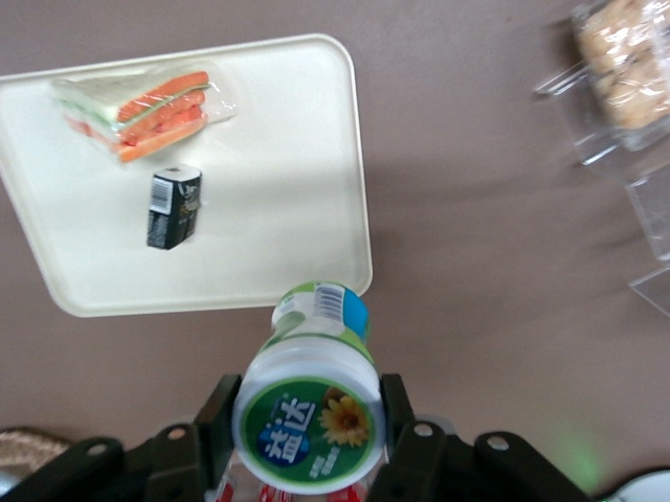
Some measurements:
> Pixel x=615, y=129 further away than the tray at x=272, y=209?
No
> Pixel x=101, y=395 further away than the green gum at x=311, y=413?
Yes
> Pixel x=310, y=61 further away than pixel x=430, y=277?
No
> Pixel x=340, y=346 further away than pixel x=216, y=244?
No
